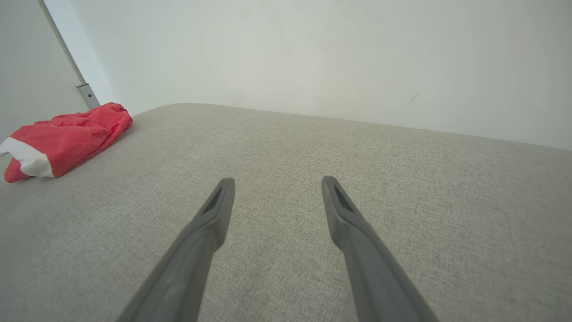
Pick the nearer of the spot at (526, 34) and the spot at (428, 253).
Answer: spot at (428, 253)
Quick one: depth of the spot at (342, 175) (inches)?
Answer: 7.9
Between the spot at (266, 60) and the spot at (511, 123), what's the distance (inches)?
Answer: 18.9
